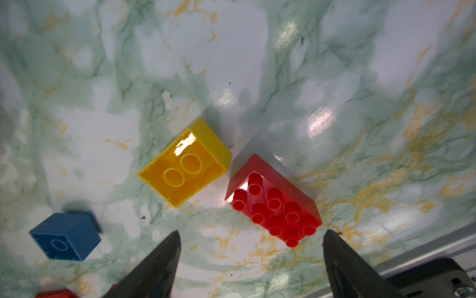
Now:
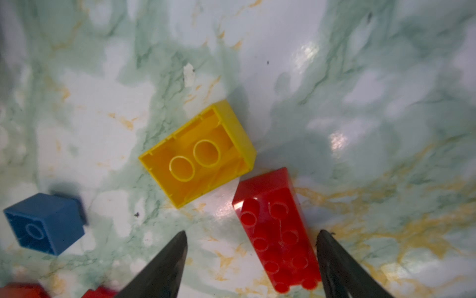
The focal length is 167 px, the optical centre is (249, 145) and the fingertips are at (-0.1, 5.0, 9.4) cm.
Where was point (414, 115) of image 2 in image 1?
[349, 109]
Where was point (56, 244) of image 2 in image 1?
[80, 252]
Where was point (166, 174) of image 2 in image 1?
[162, 183]
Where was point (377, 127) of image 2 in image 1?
[322, 122]
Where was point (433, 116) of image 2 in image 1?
[362, 109]
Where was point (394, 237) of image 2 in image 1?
[350, 202]
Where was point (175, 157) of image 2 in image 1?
[166, 169]
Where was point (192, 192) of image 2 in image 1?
[184, 194]
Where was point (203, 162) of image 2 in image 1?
[190, 170]
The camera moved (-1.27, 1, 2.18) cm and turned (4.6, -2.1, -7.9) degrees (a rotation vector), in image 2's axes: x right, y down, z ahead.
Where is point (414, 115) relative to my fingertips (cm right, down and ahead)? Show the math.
In image 1: (349, 109)
Lens distortion: small
Without the rotation = (349, 109) rotated by (-4.6, 2.1, 7.9) degrees = (360, 137)
Disparity in x = 360 − 414 = -54 px
Pixels from centre = 360 − 249 = 111 px
Depth = (focal length × move right − pixels from centre × move ahead) ÷ disparity = (167 × (-1.27) − 111 × 2.18) ÷ (-54) = (-212.09 − 241.98) ÷ (-54) = -454.07 ÷ (-54) = 8.4 cm
Right of the camera = (x − centre x) × depth ÷ focal length = (414 − 249) × 8.4 ÷ 167 = 8.3 cm
Down from the camera = (y − centre y) × depth ÷ focal length = (115 − 145) × 8.4 ÷ 167 = -1.5 cm
Offset = (right, down, depth) − fingertips = (8.3, -1.5, 8.4) − (-0.1, 5.0, 9.4) = (8.4, -6.5, -1.0) cm
Between the fingers? no
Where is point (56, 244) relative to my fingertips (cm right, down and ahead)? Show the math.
In image 1: (80, 252)
Lens distortion: small, but non-square pixels can throw off triangulation
Depth by eye ≈ 11.6 cm
Right of the camera ≈ -13.5 cm
Down from the camera ≈ 6.5 cm
Offset = (right, down, depth) − fingertips = (-13.5, 6.5, 11.6) − (-0.1, 5.0, 9.4) = (-13.4, 1.5, 2.2) cm
Between the fingers? no
